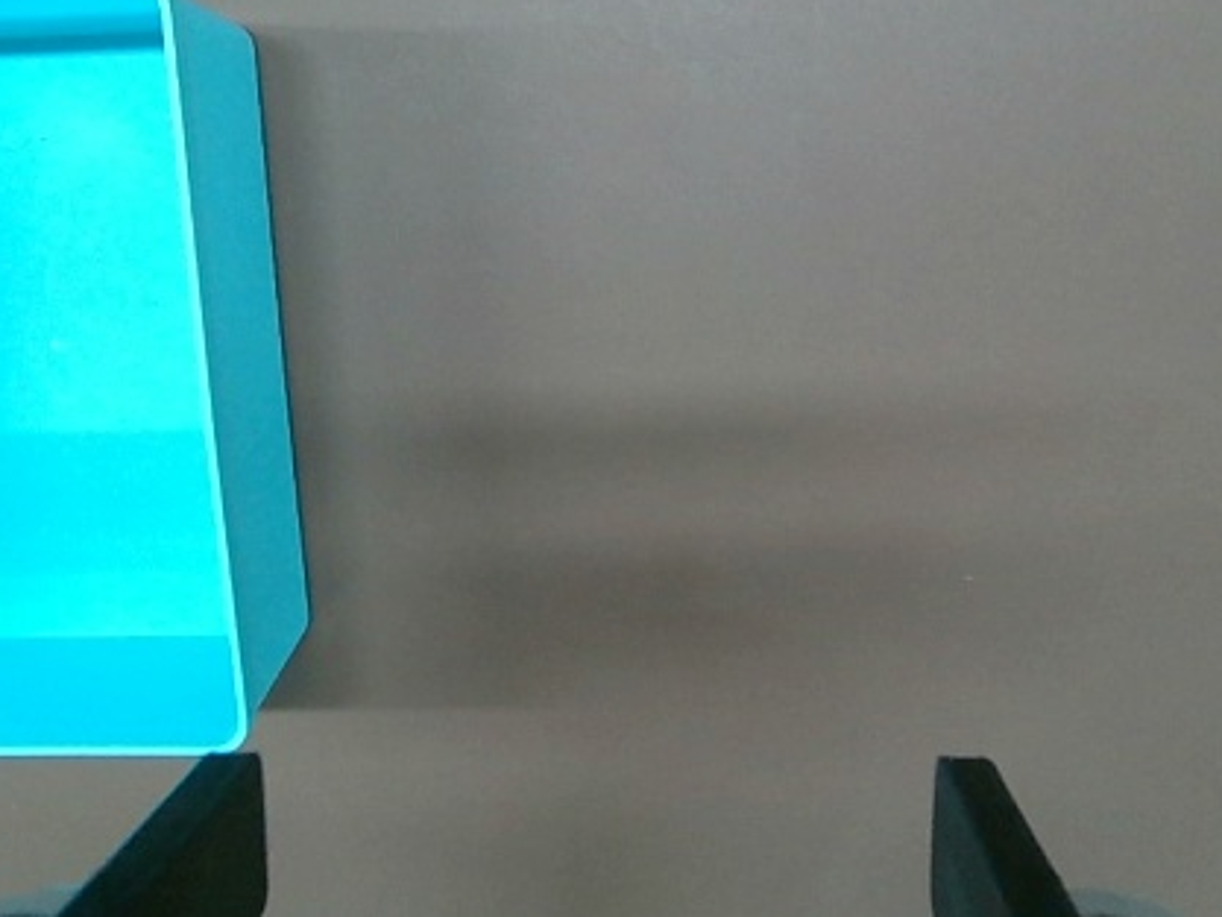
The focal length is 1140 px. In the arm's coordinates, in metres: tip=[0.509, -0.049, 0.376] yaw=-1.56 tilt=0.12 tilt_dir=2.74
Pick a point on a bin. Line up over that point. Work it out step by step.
Bin: pixel (235, 373)
Going straight down, the gripper lands at: (695, 321)
Error right in the picture ≈ -0.197 m
Error up in the picture ≈ -0.009 m
Picture right, in the arm's axes = (cos(yaw), sin(yaw)) = (cos(-1.56), sin(-1.56)) = (0.011, -1.000)
Picture up, in the arm's axes = (-sin(yaw), cos(yaw)) = (1.000, 0.011)
Move = error right · picture right + error up · picture up = -0.197 · (0.011, -1.000) + (-0.009) · (1.000, 0.011) = (-0.011, 0.197) m
New position = tip + move = (0.509, -0.049) + (-0.011, 0.197) = (0.498, 0.148) m
Distance to move = √((-0.011)² + 0.197²) = 0.197 m
Lined up before the move (within 0.02 m)? 0.197 ≥ 0.02, so no
